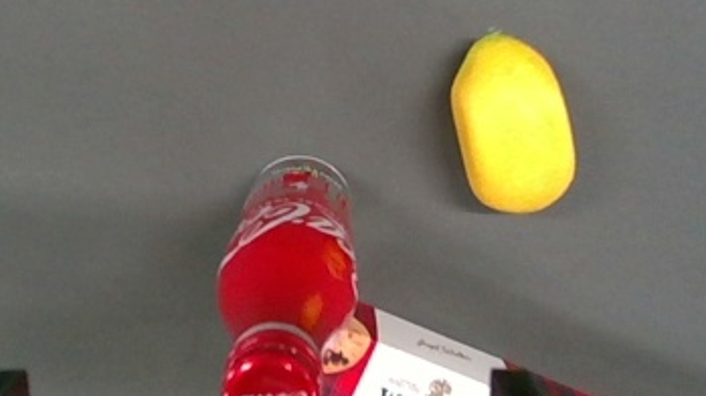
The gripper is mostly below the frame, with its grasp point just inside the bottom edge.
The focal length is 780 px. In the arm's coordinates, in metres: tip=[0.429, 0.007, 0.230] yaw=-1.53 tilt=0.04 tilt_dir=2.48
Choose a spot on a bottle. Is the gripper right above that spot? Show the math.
Bottle: at (288, 287)
Where the gripper would land: (295, 148)
Gap right in the picture: about 0.002 m
Gap up in the picture: about -0.019 m
Picture right, in the arm's axes = (cos(yaw), sin(yaw)) = (cos(-1.53), sin(-1.53)) = (0.041, -0.999)
Picture up, in the arm's axes = (-sin(yaw), cos(yaw)) = (0.999, 0.041)
Move = gap right * picture right + gap up * picture up = 0.002 * (0.041, -0.999) + (-0.019) * (0.999, 0.041) = (-0.019, -0.003) m
Target = tip + move = (0.429, 0.007) + (-0.019, -0.003) = (0.410, 0.004) m
Distance to move = sqrt((-0.019)^2 + (-0.003)^2) = 0.019 m
Lined up (within 0.02 m)? 0.019 < 0.02, so yes
